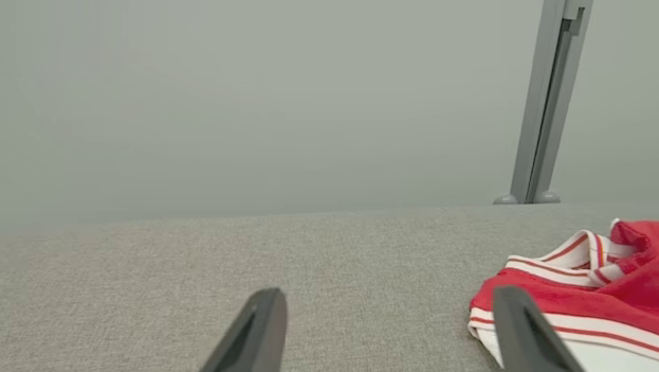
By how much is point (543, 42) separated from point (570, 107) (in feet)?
0.349

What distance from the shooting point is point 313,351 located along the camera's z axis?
0.934ft

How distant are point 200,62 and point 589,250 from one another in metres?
0.524

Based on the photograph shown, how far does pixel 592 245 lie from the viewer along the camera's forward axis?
12.35 inches

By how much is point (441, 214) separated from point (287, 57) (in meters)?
0.329

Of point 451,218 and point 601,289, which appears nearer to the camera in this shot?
point 601,289

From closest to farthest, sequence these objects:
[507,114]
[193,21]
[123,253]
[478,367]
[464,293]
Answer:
1. [478,367]
2. [464,293]
3. [123,253]
4. [193,21]
5. [507,114]

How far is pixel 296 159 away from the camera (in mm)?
742

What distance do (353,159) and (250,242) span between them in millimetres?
352

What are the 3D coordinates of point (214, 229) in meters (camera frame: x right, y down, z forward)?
(-0.093, 0.037, 0.441)

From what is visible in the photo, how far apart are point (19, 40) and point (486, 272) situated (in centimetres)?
60.8

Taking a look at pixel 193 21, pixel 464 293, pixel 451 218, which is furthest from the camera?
pixel 193 21

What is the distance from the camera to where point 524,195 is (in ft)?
2.574

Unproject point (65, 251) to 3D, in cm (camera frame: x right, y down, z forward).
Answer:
(-20.0, 5.1, 42.0)

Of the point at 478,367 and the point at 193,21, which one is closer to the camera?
the point at 478,367

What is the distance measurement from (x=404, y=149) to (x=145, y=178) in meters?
0.354

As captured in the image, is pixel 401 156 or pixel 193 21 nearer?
pixel 193 21

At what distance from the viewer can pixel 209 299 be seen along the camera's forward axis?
341 millimetres

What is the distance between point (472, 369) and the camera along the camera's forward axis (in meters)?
0.262

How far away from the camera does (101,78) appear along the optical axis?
27.30 inches

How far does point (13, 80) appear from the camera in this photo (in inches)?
27.24

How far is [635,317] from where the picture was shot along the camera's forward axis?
254 millimetres

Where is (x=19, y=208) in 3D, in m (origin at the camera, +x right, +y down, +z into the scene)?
(-0.415, 0.033, 0.760)
